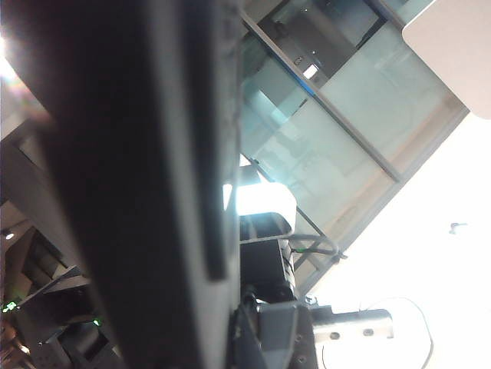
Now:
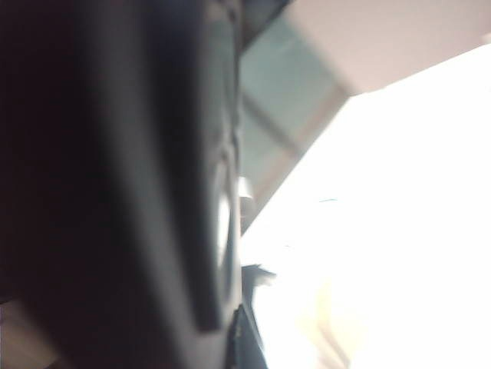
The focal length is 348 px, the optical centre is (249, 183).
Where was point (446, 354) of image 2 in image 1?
out of view
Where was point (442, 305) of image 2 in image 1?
out of view
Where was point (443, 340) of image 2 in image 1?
out of view
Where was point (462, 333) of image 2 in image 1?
out of view
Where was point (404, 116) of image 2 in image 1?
out of view
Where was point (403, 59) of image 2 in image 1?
out of view
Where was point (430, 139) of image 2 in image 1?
out of view
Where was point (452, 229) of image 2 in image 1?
out of view
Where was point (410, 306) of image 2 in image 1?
out of view
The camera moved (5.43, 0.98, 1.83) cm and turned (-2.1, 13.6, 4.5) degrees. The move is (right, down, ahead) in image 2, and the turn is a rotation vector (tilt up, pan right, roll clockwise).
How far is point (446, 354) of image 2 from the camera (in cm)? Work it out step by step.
Match in image 1: out of view, so can't triangulate
Depth by eye: about 33.7 cm
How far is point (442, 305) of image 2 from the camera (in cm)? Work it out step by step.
Match in image 1: out of view, so can't triangulate
Depth by eye: about 37.7 cm
